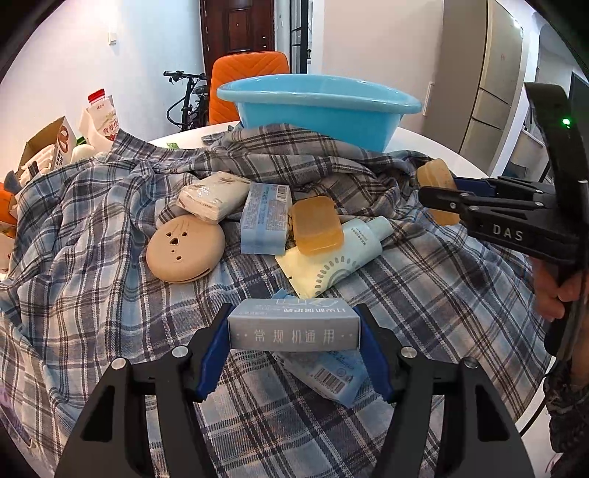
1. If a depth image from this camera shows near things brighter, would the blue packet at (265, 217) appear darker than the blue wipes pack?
Yes
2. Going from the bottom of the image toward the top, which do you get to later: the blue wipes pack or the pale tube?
The pale tube
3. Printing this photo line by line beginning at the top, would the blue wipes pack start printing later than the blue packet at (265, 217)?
Yes
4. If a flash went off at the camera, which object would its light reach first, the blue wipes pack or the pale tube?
The blue wipes pack
